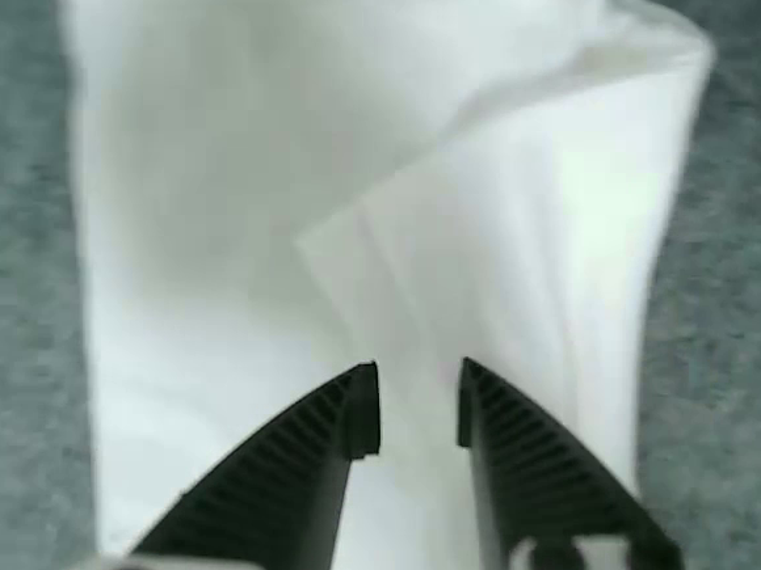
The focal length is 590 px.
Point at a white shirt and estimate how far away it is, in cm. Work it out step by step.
Pixel: (390, 160)
Endpoints: (83, 277), (648, 277)
Apparent size = 648 - 83 = 565 px
True size ≈ 14.8 cm
Distance = focal length * true size / apparent size = 590 * 14.8 / 565 = 15.5 cm
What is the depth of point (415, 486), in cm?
16.5
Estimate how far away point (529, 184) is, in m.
0.13
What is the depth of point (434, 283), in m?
0.14
